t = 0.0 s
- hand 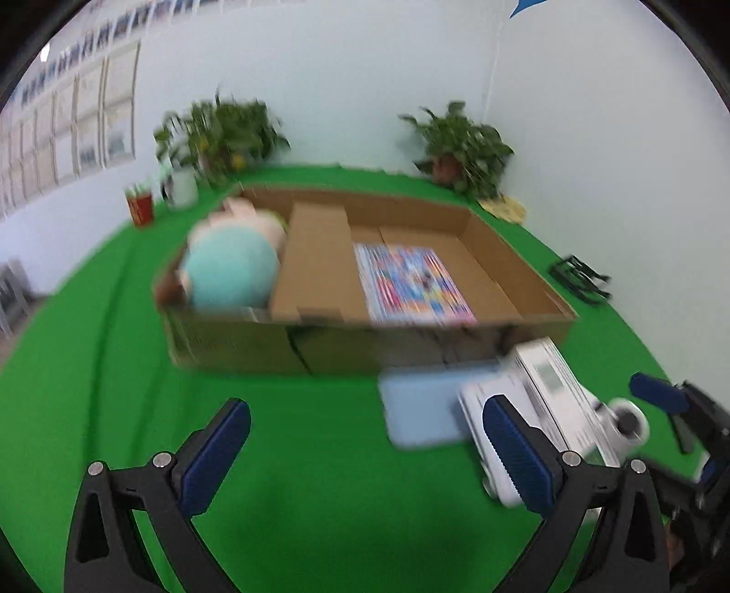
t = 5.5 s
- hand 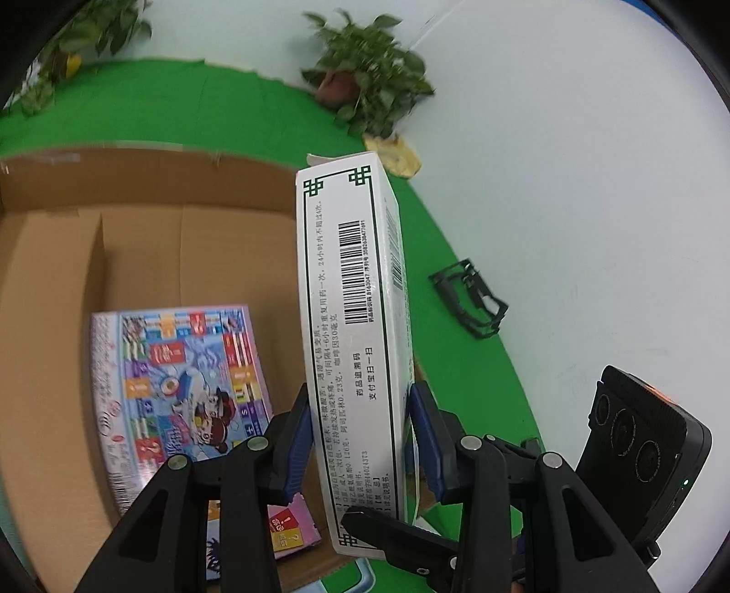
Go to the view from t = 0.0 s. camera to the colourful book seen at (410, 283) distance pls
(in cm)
~32.1 centimetres
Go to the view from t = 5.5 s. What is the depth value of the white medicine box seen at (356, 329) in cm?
~9.9 centimetres
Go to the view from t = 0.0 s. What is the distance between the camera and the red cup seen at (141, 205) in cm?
~44.2 centimetres
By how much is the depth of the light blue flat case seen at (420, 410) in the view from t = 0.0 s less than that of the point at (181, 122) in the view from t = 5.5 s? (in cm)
7.6 centimetres
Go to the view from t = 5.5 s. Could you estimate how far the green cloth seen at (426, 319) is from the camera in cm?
~41.1 centimetres
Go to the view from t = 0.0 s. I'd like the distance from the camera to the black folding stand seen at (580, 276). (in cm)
~52.8 centimetres
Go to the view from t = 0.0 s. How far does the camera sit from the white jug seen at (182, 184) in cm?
~52.8 centimetres
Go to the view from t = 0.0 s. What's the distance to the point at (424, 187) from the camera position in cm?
~96.3 centimetres
